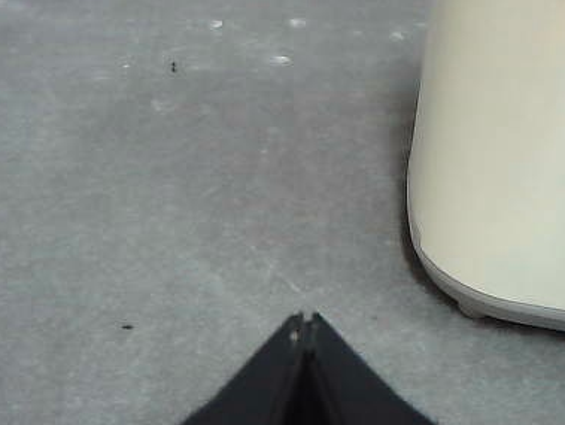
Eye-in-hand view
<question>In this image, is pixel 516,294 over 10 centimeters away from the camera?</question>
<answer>Yes.</answer>
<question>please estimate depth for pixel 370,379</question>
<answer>About 10 centimeters.</answer>
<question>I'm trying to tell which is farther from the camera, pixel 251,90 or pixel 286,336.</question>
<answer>Pixel 251,90, by depth.</answer>
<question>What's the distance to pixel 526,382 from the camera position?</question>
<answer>Looks like 25 centimeters.</answer>
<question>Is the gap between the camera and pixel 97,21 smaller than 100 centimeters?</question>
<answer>Yes.</answer>
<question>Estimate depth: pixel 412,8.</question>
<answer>Its depth is about 56 centimeters.</answer>
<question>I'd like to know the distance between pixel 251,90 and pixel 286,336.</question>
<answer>Close to 34 centimeters.</answer>
